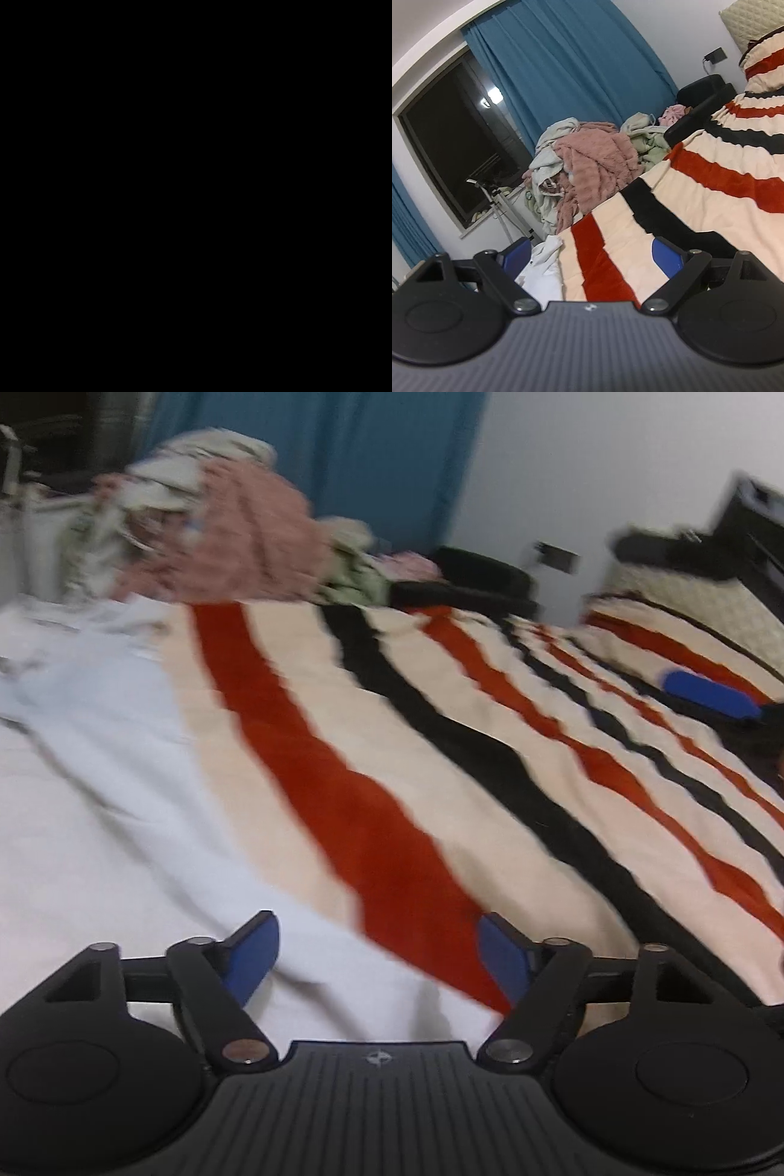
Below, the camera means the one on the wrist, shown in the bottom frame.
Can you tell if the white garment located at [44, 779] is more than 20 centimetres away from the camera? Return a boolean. true
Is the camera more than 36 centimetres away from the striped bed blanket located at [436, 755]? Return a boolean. true
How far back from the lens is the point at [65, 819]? 24 centimetres
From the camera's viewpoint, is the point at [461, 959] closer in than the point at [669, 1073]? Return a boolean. false
